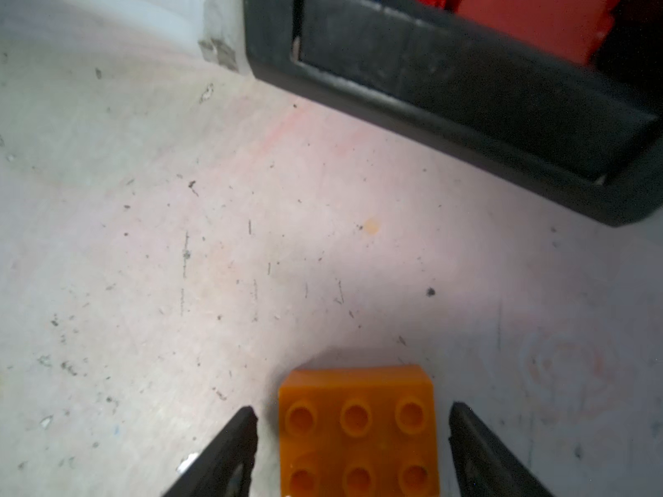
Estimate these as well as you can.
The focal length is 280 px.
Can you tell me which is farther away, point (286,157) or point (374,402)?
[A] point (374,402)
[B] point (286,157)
B

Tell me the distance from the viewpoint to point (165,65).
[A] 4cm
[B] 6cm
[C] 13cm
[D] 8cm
C

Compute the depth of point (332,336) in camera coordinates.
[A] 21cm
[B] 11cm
B

